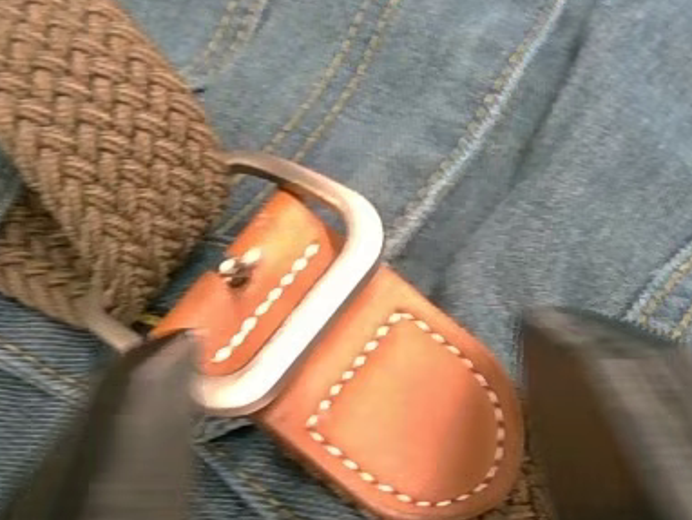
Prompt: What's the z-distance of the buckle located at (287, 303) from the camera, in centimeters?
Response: 11.2

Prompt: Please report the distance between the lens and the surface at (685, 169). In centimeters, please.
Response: 15.3

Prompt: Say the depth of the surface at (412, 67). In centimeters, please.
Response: 16.7

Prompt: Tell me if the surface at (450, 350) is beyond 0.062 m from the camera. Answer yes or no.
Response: Yes

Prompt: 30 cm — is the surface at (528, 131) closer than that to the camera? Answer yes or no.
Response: Yes

